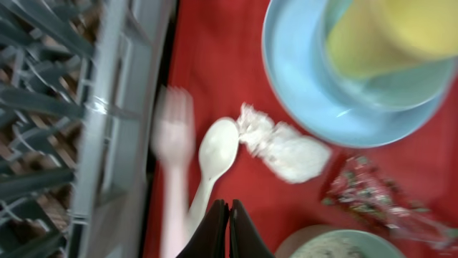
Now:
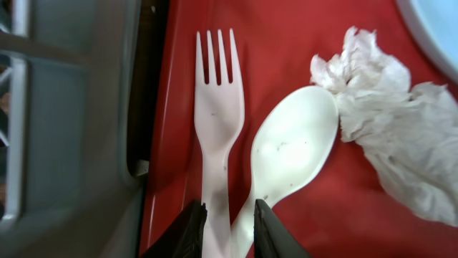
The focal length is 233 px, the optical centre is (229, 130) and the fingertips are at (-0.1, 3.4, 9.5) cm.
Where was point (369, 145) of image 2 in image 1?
[262, 156]
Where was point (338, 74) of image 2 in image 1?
[242, 125]
